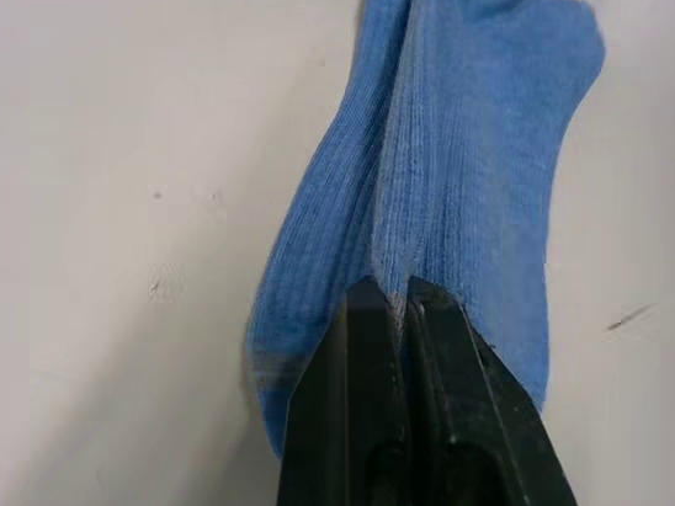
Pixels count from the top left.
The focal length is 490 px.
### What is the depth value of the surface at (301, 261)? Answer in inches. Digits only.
4.7

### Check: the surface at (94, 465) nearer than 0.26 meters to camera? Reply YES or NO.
YES.

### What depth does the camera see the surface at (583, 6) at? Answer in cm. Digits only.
18.3

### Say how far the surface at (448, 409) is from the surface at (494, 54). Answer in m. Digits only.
0.139

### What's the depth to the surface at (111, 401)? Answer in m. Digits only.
0.118

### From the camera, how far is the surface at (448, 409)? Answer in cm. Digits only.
6.1

